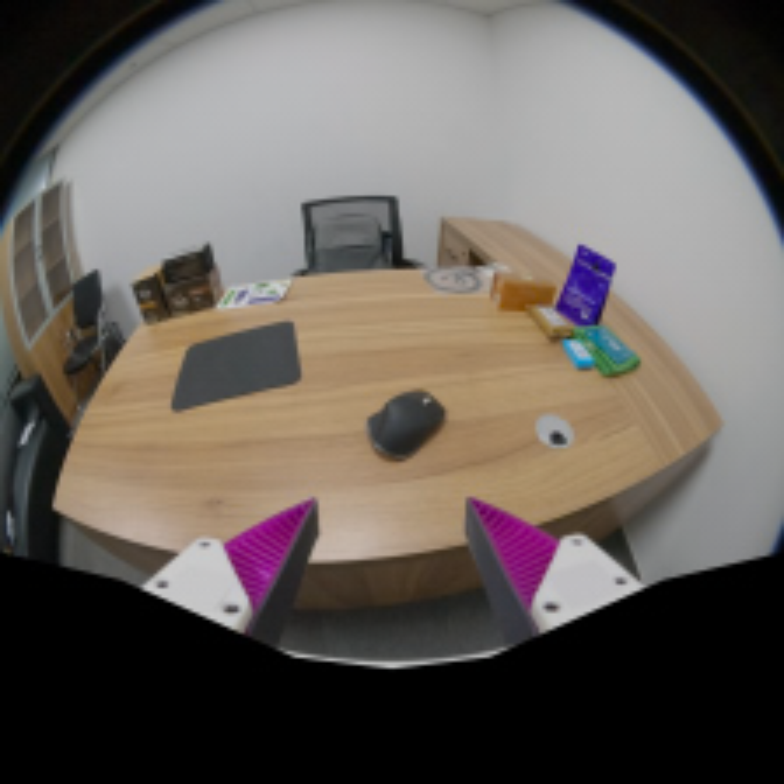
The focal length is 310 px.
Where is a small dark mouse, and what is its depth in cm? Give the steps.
Position in the image: (407, 421)
Endpoints: (387, 402), (421, 443)
Span in the image = sqrt((421 - 387)**2 + (443 - 402)**2) = 53 px
True span ~ 6.9 cm
Distance from the camera = focal length * true span / span in the image = 310 * 6.9 / 53 = 40.4 cm
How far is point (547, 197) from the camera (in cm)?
116.1
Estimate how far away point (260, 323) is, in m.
0.632
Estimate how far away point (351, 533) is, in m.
0.321
